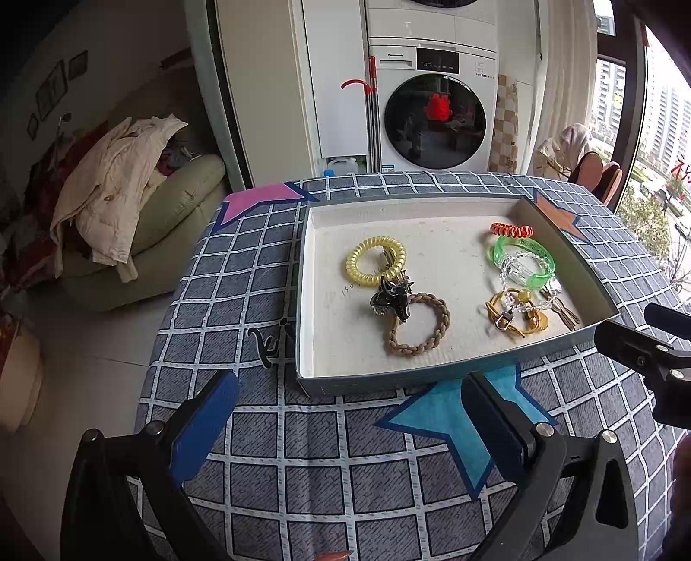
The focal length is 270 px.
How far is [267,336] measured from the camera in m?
0.217

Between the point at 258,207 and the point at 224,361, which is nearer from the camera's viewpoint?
the point at 224,361

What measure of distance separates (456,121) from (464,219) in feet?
3.400

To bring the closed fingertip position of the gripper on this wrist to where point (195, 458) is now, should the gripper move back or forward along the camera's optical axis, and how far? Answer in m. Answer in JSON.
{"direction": "back", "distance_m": 0.066}

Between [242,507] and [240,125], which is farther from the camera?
[240,125]

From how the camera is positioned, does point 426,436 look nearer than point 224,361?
Yes

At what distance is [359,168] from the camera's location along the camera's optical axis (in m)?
1.226

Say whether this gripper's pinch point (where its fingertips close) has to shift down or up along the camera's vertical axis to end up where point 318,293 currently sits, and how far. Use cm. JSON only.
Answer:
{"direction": "up", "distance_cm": 3.6}

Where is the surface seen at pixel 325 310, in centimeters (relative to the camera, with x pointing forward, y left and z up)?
(23.0, 2.0, -1.4)

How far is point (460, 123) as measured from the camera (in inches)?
38.50

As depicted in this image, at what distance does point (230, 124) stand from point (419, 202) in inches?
35.27

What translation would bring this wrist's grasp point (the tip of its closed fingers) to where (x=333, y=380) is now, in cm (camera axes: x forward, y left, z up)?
(2.3, 0.9, -1.6)

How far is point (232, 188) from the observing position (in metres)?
1.038

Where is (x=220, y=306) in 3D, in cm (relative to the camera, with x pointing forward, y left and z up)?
(25.0, 13.1, -1.1)

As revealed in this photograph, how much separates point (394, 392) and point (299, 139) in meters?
0.955

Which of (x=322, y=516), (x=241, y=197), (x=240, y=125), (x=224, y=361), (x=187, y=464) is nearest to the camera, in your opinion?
(x=187, y=464)

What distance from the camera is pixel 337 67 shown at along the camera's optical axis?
84.4 cm

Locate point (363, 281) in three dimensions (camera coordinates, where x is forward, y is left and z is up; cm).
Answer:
(23.9, -1.4, 1.3)

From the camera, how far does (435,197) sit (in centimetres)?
29.5

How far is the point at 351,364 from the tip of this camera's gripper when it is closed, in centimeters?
6.5

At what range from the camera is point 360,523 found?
0.118 meters

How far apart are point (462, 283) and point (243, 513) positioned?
0.262 meters

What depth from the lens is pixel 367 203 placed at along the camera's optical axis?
0.295 m

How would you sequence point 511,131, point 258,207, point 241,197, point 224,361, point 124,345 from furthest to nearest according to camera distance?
point 511,131, point 124,345, point 241,197, point 258,207, point 224,361

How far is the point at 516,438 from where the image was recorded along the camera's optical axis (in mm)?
60

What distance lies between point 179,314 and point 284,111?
33.45 inches

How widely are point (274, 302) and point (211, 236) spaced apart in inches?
6.96
